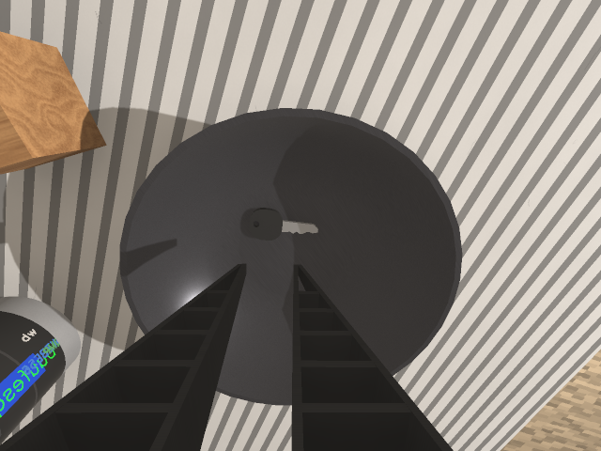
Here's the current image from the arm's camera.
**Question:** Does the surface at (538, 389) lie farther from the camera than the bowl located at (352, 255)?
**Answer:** Yep

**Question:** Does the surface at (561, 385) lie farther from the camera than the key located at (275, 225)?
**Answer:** Yep

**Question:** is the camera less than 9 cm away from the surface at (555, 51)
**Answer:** Nope

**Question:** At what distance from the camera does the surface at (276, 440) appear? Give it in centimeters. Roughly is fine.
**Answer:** Roughly 25 cm.

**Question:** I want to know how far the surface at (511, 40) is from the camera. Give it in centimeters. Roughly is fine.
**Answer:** I'd say 14 cm.

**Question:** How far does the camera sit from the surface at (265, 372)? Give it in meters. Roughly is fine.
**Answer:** Roughly 0.18 m from the viewpoint.

